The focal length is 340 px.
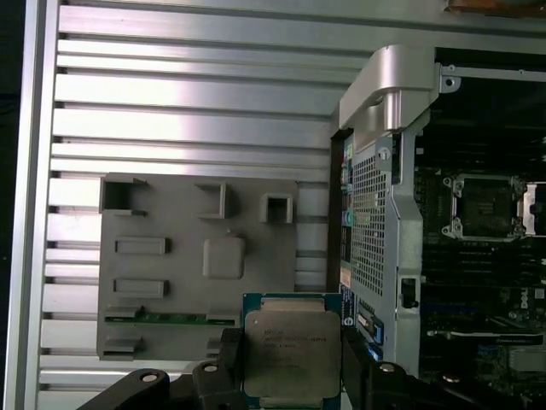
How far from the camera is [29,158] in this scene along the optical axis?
1.245 ft

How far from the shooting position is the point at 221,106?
39.2 cm

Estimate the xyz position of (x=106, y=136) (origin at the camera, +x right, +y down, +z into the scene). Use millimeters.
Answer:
(-189, -83, 385)

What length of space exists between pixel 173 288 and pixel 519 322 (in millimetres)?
393

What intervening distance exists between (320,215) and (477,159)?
18.8 centimetres

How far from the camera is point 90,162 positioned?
0.384m

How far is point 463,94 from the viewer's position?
0.269m

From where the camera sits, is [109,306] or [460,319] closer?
[460,319]

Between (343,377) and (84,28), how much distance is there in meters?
0.445

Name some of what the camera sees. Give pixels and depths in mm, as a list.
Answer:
- cpu [292, 351]: 149 mm

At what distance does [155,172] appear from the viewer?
387mm

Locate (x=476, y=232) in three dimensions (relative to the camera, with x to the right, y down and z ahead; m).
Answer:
(0.232, 0.027, 0.379)

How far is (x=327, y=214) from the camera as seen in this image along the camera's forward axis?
395mm

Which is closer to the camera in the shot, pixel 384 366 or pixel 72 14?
pixel 384 366

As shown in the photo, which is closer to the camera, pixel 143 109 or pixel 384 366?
pixel 384 366

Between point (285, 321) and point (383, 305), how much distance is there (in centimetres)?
12.5

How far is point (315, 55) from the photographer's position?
39.8 centimetres

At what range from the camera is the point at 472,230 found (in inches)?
14.91
